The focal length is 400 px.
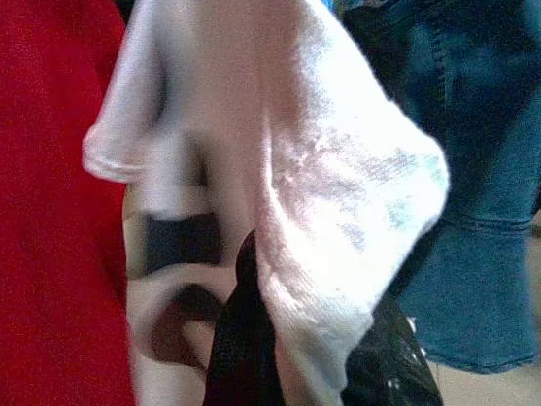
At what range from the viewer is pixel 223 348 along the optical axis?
6.5 centimetres

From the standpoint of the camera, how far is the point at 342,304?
5.5 cm

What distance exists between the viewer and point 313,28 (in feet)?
0.195

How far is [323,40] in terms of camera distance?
0.060 metres

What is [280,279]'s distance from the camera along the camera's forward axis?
5.6cm

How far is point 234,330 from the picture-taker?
65mm

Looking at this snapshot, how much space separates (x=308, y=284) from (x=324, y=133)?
22 millimetres

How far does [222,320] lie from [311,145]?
1.31 inches

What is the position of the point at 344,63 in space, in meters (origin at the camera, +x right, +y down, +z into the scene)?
(0.011, -0.021, 0.060)

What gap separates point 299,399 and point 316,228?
0.086 feet

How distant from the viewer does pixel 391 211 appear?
58mm

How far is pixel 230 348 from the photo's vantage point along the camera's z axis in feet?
0.210

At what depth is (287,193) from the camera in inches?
2.29

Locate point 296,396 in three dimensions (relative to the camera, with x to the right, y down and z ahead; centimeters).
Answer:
(0.4, 2.9, 5.9)

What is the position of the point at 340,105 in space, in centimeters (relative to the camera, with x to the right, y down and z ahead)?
(1.0, -1.4, 5.9)

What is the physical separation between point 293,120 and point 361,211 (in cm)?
1.7
